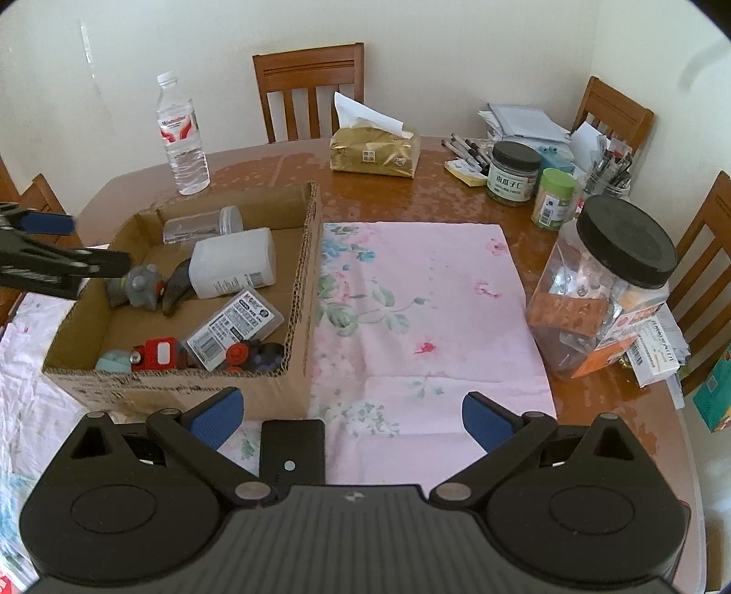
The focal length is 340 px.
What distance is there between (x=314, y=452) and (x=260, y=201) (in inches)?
11.22

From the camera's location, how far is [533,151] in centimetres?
40.4

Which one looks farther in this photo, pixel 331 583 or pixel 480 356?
pixel 480 356

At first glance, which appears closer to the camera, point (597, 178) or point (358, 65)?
point (597, 178)

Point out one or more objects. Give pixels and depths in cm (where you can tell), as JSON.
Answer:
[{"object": "pink floral cloth", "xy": [425, 320], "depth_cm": 32.2}, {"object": "gold tissue pack", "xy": [375, 153], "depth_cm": 47.5}, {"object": "water bottle", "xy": [182, 137]}, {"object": "wooden tabletop", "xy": [375, 201], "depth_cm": 46.1}, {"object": "black-lidded plastic jar", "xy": [603, 283], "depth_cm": 20.0}]

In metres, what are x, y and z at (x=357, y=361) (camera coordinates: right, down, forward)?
(0.003, 0.042, 0.298)

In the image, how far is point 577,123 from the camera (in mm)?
983

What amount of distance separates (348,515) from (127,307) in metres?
0.39

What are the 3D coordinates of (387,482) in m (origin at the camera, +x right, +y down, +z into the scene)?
(0.025, 0.125, 0.230)

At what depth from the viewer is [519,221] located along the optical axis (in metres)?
0.42

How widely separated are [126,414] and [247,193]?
275 mm

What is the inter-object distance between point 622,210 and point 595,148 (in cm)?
106.8

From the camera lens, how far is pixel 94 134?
106.8 centimetres

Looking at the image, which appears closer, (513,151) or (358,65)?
(513,151)

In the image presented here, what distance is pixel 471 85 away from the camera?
1.03 m

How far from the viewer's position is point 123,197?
0.56 metres

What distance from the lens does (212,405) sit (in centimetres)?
10.6

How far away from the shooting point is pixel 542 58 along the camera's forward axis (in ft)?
2.92
